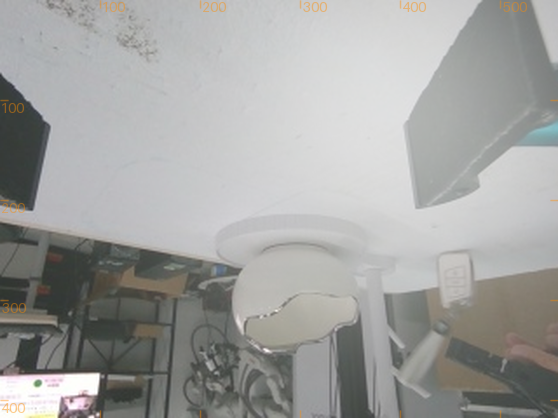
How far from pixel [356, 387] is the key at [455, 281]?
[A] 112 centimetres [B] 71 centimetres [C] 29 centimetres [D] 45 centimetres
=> A
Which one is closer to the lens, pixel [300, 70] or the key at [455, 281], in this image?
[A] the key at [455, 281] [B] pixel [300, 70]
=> B
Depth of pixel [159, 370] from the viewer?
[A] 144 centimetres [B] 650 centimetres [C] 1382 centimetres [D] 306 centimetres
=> D
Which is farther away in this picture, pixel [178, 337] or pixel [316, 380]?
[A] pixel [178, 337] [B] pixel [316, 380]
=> A
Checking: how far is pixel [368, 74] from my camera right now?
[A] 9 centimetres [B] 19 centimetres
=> B
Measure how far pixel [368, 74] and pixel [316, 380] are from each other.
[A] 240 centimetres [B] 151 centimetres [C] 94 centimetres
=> A
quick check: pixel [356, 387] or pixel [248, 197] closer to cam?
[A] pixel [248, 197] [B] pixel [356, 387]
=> A
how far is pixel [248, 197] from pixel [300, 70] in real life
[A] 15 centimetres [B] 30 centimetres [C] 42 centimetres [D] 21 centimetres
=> A
